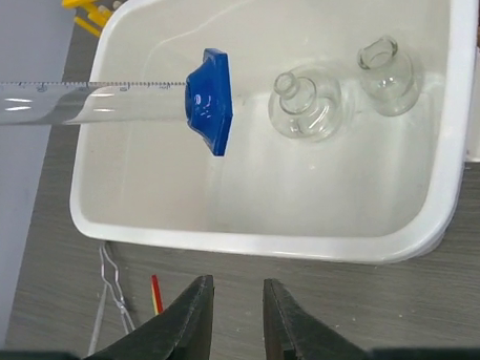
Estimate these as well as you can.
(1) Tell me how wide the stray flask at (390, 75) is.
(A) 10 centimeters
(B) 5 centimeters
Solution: (B) 5 centimeters
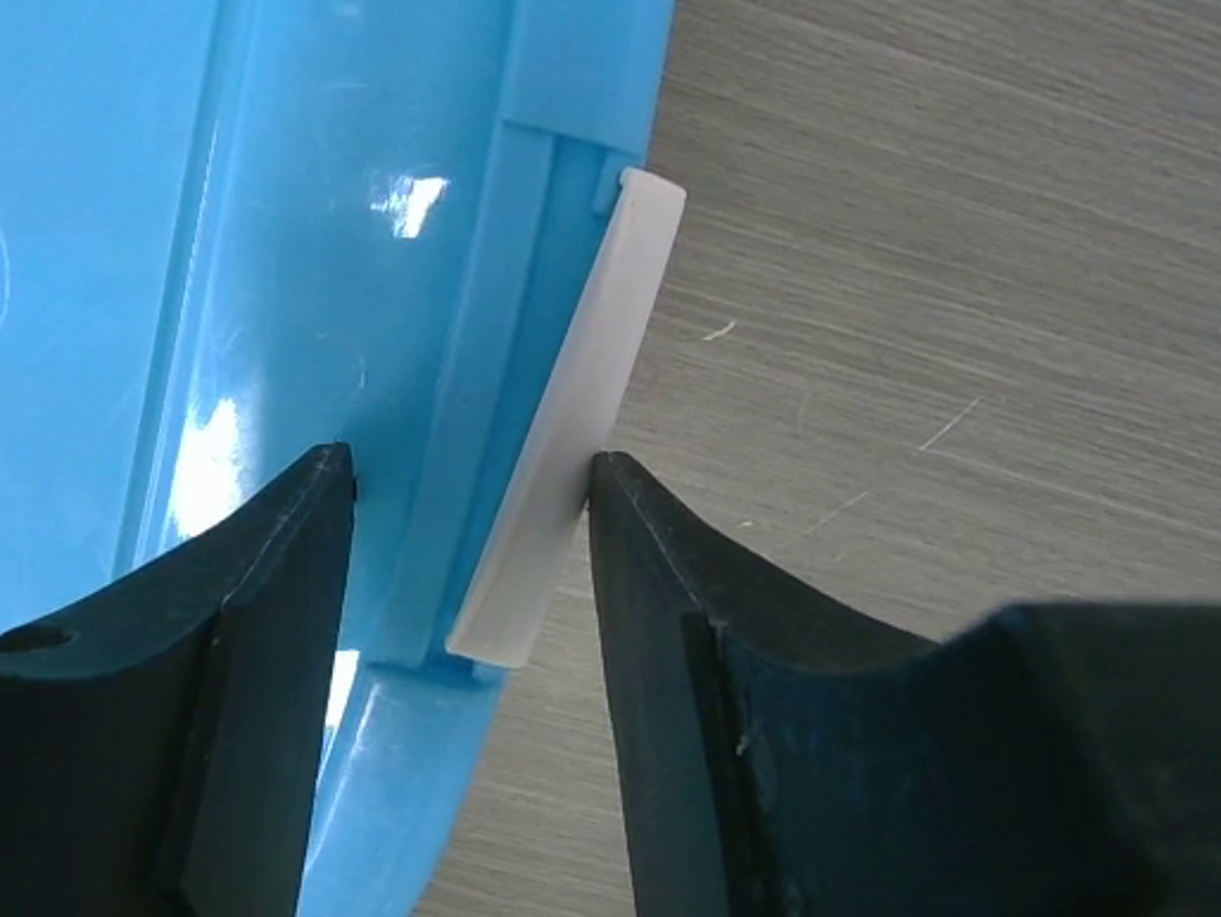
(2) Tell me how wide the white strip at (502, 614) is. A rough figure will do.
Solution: 1 centimeter
